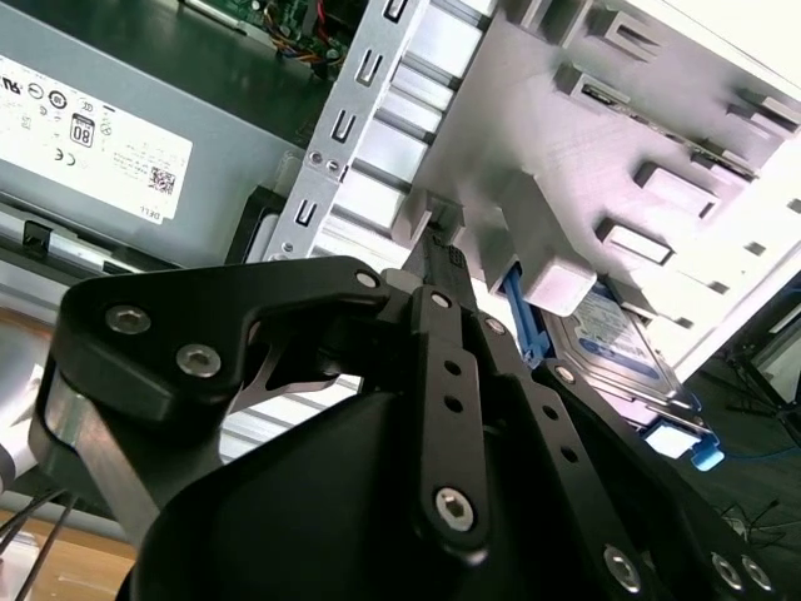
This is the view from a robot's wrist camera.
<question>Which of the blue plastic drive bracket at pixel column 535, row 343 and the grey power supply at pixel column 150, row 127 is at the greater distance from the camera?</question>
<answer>the blue plastic drive bracket</answer>
